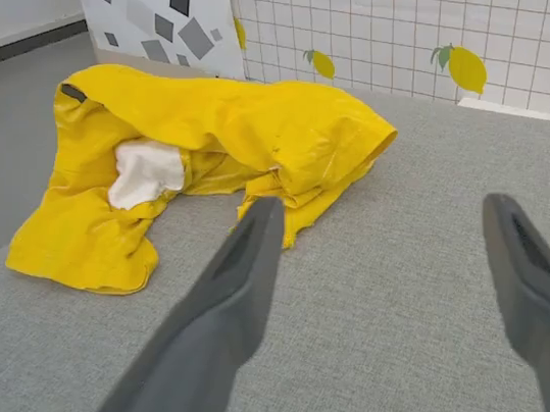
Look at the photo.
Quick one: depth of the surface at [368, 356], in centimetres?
25.1 cm
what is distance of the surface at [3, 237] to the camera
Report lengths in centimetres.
101.3 cm
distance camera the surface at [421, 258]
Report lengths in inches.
11.5 in
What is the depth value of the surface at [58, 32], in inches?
72.2 in
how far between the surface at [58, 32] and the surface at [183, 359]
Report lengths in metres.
2.008 m
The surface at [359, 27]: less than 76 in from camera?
yes
